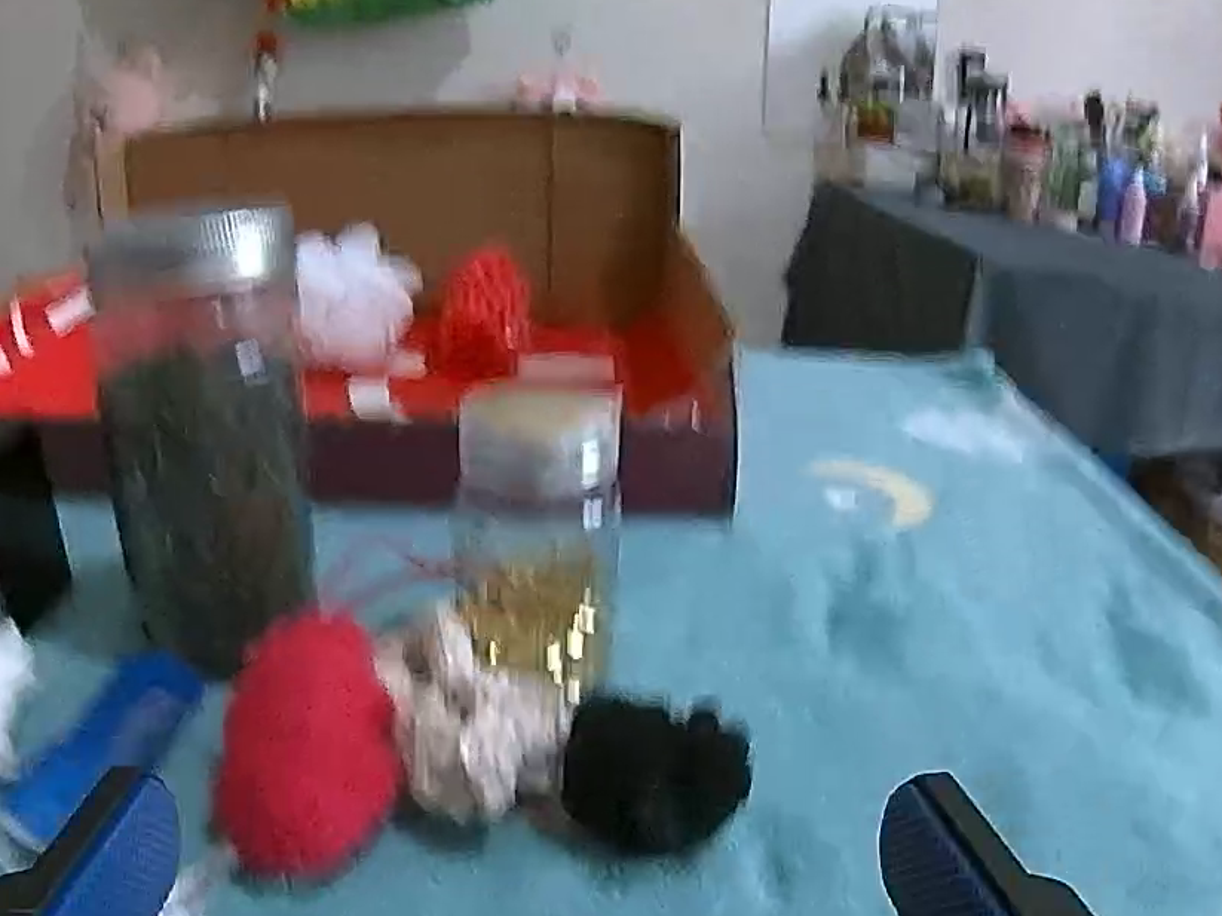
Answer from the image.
Suppose the black pompom seen at (652, 753) is dragged straight away from the red pompom seen at (303, 753). Which way does it move in the camera's view, right or left?
right
Were the red pompom seen at (303, 753) swapped with the black pompom seen at (652, 753), would the red pompom seen at (303, 753) move toward the right side of the frame?
yes
